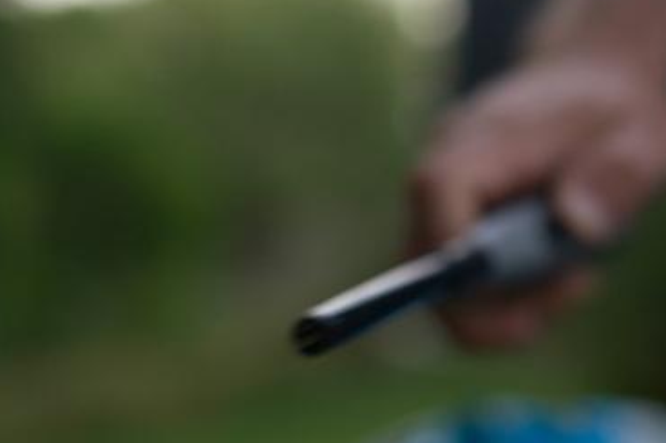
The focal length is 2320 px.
[request] Q: distance between the long butane lighter at x=447, y=273 and point x=469, y=49 in m? Just the number.
[reply] 0.49
[request] hey which is further back, point x=608, y=46 or the long butane lighter
[reply] point x=608, y=46
[request] How far back from the lens is point x=607, y=147 in m? Just the number.
[reply] 1.28
[request] Is the camera closer to point x=469, y=49 than to point x=554, y=225?
[reply] nope
[request] How far do you reckon point x=608, y=46 is from point x=607, y=147 in m? Just the number.
[reply] 0.10
